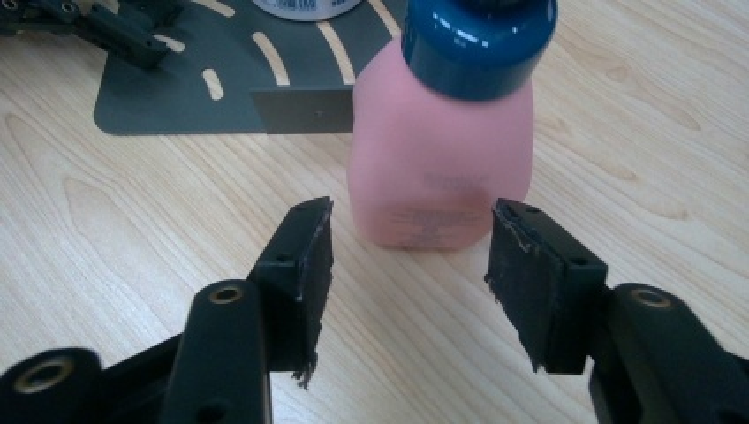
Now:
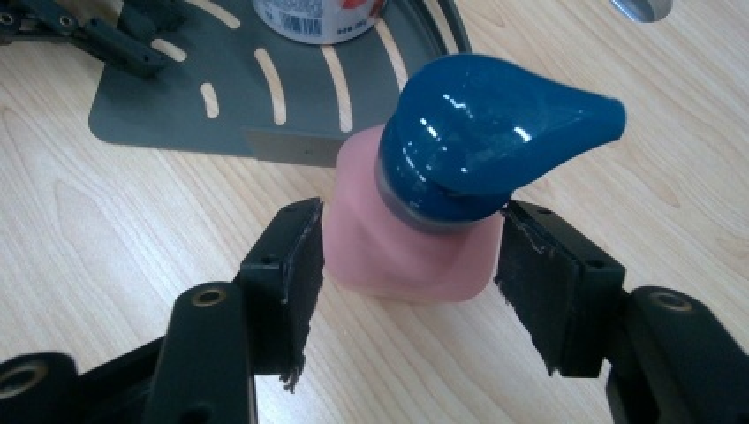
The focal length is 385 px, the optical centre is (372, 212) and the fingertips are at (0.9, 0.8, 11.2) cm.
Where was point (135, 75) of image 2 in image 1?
[137, 66]
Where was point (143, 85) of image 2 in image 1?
[146, 77]
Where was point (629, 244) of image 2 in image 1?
[657, 171]
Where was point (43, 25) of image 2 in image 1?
[45, 13]
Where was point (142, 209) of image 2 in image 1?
[155, 194]
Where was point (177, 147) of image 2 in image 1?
[184, 131]
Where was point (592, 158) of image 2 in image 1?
[602, 93]
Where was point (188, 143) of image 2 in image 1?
[195, 127]
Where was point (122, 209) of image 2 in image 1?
[135, 197]
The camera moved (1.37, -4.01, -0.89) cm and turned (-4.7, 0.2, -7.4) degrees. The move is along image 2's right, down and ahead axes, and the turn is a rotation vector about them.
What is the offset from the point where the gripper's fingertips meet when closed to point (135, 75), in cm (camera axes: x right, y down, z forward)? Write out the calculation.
Same point in image 1: (137, 66)
Lens distortion: small
Without the rotation = (137, 66) rotated by (4.7, -0.2, 7.4) degrees = (150, -3)
Disparity in y = -3 - 75 = -78 px
Pixels from centre = -3 - 212 = -215 px
Depth = (focal length · move down - pixels from centre · move ahead) / disparity = (385 · (-4.01) - (-215) · (-0.89)) / (-78) = (-1543.85 - 191.35) / (-78) = -1735.2 / (-78) = 22.2 cm
Right of the camera ≈ -13.9 cm
Down from the camera ≈ -8.0 cm
Offset = (right, down, depth) - fingertips = (-13.9, -8.0, 22.2) - (0.9, 0.8, 11.2) = (-14.8, -8.8, 11.0) cm
Is that point where the fingertips would close? no
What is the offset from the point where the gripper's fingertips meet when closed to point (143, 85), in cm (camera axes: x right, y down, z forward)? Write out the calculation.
Same point in image 1: (146, 77)
Lens distortion: small
Without the rotation = (146, 77) rotated by (4.7, -0.2, 7.4) degrees = (158, 11)
Disparity in y = 11 - 85 = -74 px
Pixels from centre = 11 - 212 = -201 px
Depth = (focal length · move down - pixels from centre · move ahead) / disparity = (385 · (-4.01) - (-201) · (-0.89)) / (-74) = (-1543.85 - 178.89) / (-74) = -1722.74 / (-74) = 23.3 cm
Right of the camera ≈ -14.1 cm
Down from the camera ≈ -7.7 cm
Offset = (right, down, depth) - fingertips = (-14.1, -7.7, 23.3) - (0.9, 0.8, 11.2) = (-15.0, -8.5, 12.1) cm
Is that point where the fingertips would close? no
